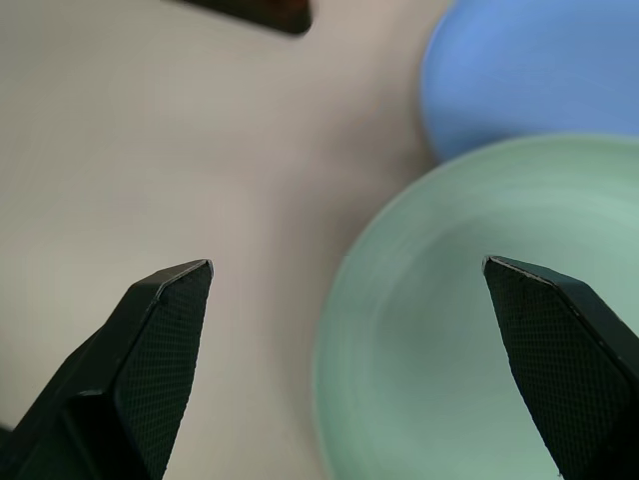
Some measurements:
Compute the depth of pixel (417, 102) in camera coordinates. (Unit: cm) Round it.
23 cm
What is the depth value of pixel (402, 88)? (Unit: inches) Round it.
9 in
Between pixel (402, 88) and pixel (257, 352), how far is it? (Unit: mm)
169 mm
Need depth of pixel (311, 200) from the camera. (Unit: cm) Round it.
21 cm
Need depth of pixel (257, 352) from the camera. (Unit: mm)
193 mm
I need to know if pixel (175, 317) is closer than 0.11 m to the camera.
yes
